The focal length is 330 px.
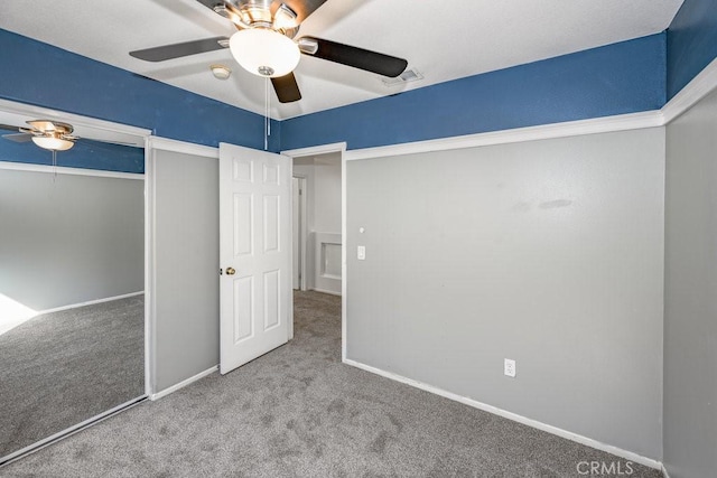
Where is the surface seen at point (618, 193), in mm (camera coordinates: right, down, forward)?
(1491, -263, 1866)

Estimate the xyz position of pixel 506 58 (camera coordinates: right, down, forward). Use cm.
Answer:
(95, -116, 209)

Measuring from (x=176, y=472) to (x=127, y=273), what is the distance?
1.49m

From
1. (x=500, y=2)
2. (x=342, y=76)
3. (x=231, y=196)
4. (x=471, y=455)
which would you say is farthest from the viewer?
(x=231, y=196)

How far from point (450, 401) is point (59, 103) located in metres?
3.28

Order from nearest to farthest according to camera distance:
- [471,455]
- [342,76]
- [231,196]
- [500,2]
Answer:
[500,2] → [471,455] → [342,76] → [231,196]

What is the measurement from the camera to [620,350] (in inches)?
75.0

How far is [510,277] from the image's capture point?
7.34 ft

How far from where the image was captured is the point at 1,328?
2.03 m

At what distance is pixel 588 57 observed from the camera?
1.96 m

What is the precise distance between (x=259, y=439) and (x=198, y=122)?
2447mm

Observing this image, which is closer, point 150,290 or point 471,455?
point 471,455

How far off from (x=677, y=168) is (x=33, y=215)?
372 centimetres

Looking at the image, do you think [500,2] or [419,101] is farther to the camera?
[419,101]

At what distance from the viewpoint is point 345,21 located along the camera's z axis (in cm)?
171

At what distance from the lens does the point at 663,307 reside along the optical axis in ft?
5.85

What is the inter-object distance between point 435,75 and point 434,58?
249 mm

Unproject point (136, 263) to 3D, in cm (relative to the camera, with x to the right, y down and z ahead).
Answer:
(-170, 19, 250)

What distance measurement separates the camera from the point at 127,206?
2.48m

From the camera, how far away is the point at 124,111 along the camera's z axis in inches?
89.6

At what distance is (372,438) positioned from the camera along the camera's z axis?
2045mm

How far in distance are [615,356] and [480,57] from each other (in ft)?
6.56

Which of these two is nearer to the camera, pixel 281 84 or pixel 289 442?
pixel 281 84
